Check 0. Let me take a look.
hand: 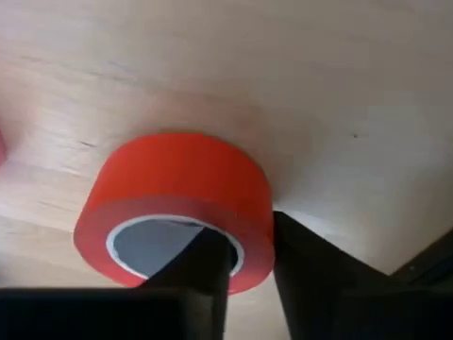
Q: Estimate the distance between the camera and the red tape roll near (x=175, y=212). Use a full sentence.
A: The camera sees the red tape roll near (x=175, y=212) at a depth of 7.9 cm.
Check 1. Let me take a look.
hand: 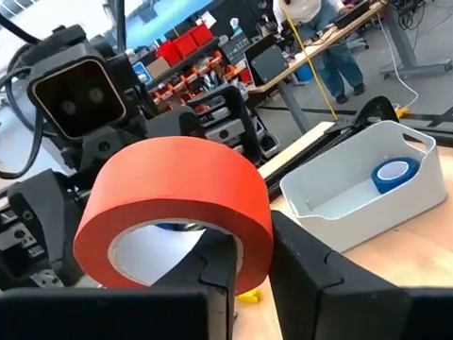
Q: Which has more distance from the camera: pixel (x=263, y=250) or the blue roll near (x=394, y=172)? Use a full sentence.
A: Between the blue roll near (x=394, y=172) and pixel (x=263, y=250), the greater distance from the camera belongs to the blue roll near (x=394, y=172).
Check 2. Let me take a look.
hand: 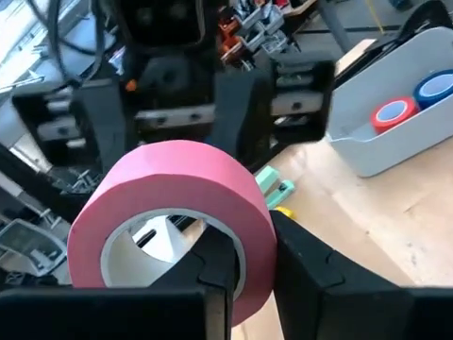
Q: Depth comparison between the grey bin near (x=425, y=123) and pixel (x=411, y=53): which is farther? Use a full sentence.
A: Ranking the grey bin near (x=425, y=123) and pixel (x=411, y=53) by depth, the farther comes out as pixel (x=411, y=53).
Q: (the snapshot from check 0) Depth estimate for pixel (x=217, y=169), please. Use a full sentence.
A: Looking through the camera, pixel (x=217, y=169) is about 8.3 cm away.
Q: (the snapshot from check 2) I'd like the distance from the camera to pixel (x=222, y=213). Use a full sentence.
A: In camera coordinates, pixel (x=222, y=213) has a depth of 8.1 cm.
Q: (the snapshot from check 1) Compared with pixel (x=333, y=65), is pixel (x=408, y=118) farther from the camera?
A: No
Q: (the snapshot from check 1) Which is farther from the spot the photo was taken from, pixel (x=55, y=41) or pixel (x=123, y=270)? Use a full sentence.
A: Of pixel (x=55, y=41) and pixel (x=123, y=270), the one sitting further away is pixel (x=55, y=41).
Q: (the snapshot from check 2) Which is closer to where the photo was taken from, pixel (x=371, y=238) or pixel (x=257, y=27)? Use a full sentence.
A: Of pixel (x=371, y=238) and pixel (x=257, y=27), the one in front from the camera's view is pixel (x=371, y=238).
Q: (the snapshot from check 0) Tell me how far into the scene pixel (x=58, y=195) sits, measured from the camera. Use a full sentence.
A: Along the camera's viewing axis, pixel (x=58, y=195) is 13.5 cm out.
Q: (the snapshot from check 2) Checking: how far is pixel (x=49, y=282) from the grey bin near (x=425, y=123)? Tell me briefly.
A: Straight-line distance, pixel (x=49, y=282) to the grey bin near (x=425, y=123): 82.7 cm.
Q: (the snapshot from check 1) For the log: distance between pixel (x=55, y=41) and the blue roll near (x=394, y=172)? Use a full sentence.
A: The vector from pixel (x=55, y=41) to the blue roll near (x=394, y=172) has a length of 44.2 cm.
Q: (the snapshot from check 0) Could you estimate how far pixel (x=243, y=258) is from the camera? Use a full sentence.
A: Pixel (x=243, y=258) sits 9.1 cm from the camera.
